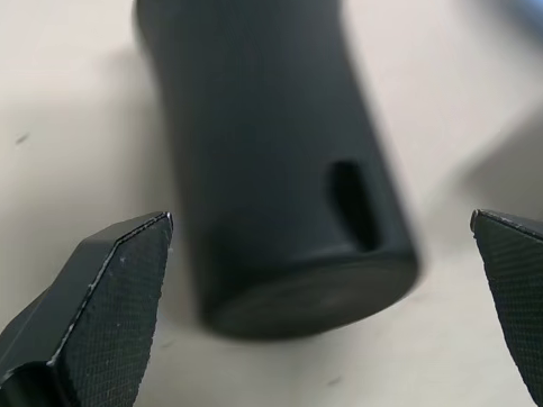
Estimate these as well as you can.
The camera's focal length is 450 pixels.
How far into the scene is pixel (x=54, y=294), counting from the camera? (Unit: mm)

Maybe 65 mm.

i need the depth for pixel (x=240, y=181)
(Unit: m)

Approximately 0.113 m.

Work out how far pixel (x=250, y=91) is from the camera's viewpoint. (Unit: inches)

About 4.8 in.

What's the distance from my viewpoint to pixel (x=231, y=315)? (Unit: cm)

The camera is 11.2 cm from pixel (x=231, y=315).

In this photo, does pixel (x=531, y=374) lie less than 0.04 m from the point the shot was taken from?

No.

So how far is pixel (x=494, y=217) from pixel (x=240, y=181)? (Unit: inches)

My estimate is 2.3 in.

